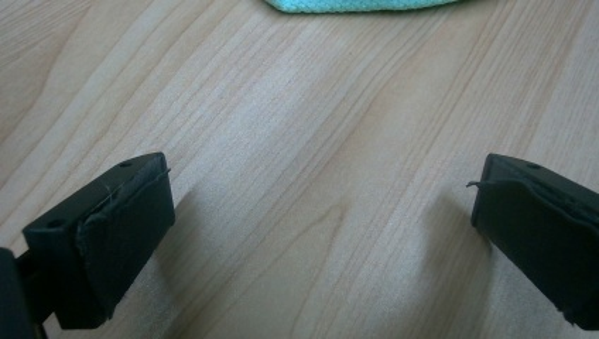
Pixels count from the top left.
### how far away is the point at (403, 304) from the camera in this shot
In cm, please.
8.7 cm

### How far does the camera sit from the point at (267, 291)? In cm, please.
8.8 cm

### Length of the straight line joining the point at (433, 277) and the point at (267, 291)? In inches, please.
1.9 in

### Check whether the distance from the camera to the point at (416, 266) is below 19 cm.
Yes

